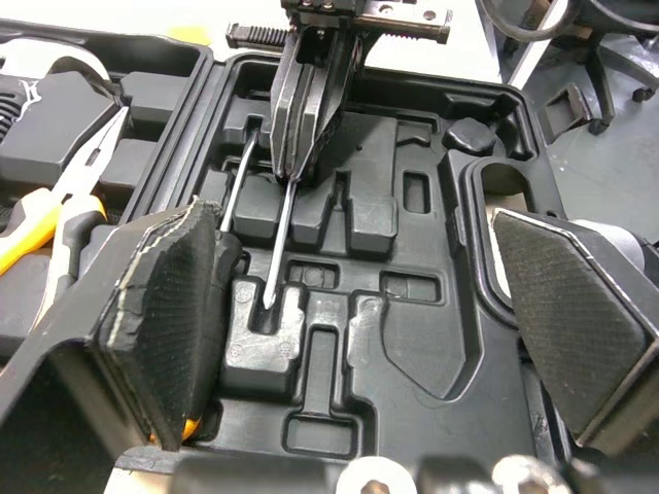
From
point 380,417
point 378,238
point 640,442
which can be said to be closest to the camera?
point 640,442

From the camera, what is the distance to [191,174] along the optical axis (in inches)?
7.85

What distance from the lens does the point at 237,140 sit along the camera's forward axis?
0.224 meters

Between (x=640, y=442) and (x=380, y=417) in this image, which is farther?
(x=380, y=417)

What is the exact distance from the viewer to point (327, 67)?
190 millimetres

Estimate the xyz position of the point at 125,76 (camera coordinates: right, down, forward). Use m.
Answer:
(-0.132, -0.108, 0.258)

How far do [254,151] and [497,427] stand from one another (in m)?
0.175

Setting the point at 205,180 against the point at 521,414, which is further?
the point at 205,180

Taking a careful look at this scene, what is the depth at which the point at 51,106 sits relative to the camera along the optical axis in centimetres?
21.8

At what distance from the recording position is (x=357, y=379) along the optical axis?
0.151 metres

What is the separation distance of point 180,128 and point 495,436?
20.4 cm

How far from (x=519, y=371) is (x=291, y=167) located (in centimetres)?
13.3

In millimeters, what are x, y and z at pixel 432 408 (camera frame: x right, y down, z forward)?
(38, 61, 148)

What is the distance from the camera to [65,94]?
8.81 inches

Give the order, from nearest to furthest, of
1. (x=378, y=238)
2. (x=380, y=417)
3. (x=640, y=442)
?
(x=640, y=442) < (x=380, y=417) < (x=378, y=238)

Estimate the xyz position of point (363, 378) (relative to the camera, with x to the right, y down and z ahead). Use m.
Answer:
(0.013, 0.051, 0.152)

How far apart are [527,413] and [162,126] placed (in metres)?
0.225

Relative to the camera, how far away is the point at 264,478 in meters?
0.048

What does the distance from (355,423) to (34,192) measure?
0.174 meters

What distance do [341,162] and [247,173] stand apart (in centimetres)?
5.0

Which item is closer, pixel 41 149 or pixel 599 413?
pixel 599 413

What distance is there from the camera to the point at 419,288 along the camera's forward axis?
0.633 feet

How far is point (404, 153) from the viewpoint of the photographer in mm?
243
